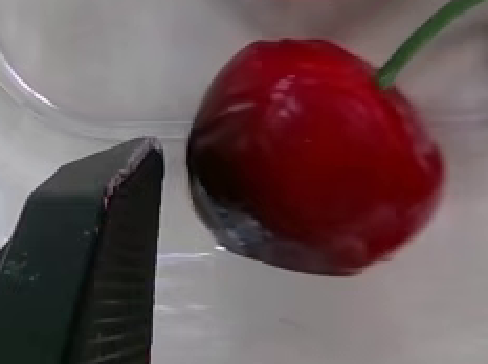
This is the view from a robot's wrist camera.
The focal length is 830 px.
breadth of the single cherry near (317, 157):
3.1 cm
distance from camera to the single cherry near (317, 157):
9.2 cm
